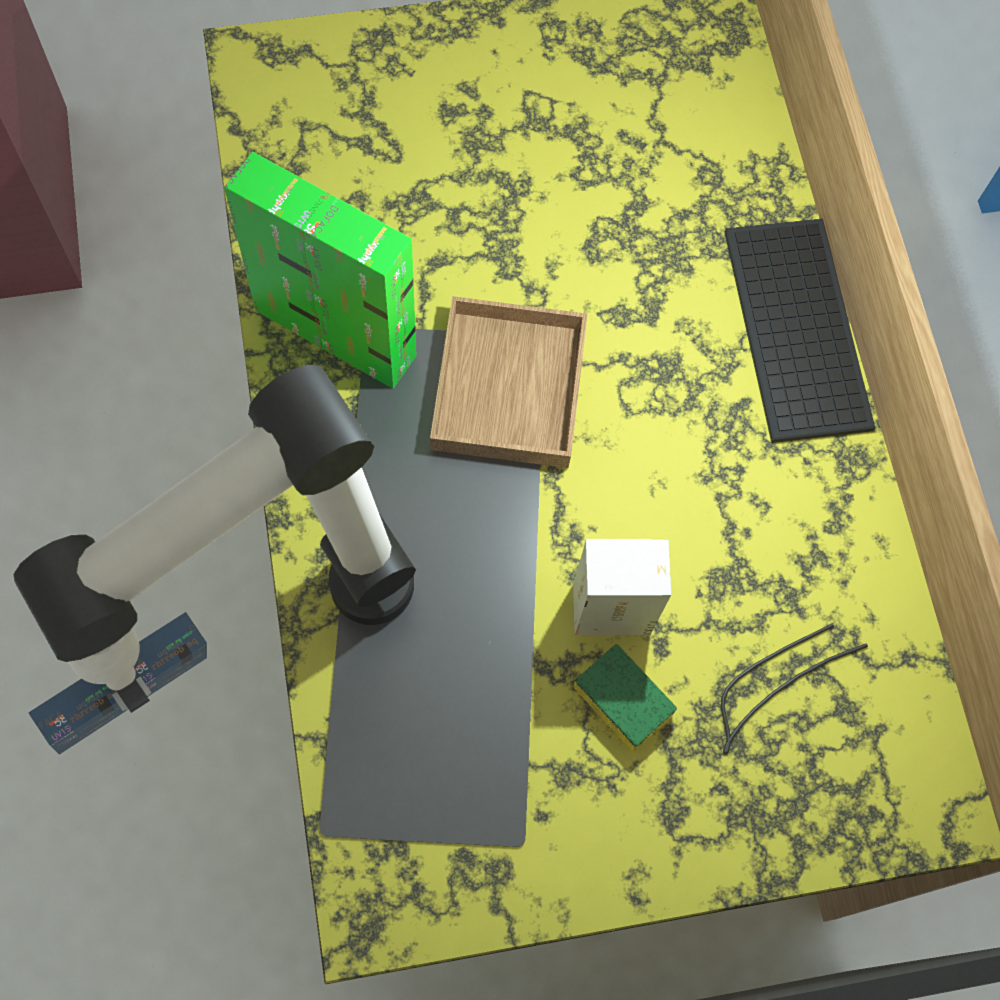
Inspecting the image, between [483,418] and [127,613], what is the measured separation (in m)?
0.65

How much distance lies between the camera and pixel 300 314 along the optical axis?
67.46 inches

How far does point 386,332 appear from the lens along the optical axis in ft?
5.31

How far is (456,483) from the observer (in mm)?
1714

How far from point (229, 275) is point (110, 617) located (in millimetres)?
1654

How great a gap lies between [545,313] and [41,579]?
783 mm

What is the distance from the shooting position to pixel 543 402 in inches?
69.03

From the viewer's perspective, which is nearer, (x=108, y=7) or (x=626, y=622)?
(x=626, y=622)

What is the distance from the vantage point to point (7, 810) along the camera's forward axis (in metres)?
2.37

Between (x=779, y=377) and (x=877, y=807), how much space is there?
0.53 metres

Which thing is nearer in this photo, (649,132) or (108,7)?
(649,132)

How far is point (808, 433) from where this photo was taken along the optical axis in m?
1.74

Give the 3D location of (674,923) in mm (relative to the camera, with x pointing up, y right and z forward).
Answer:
(-700, 289, 2346)

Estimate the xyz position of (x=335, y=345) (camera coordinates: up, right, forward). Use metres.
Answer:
(0.189, -0.201, 1.737)

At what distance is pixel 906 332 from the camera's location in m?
1.64

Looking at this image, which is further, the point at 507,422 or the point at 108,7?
the point at 108,7

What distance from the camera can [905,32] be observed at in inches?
118.32

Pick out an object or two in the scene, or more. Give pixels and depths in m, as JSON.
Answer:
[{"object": "tray", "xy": [509, 382], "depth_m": 1.761}]
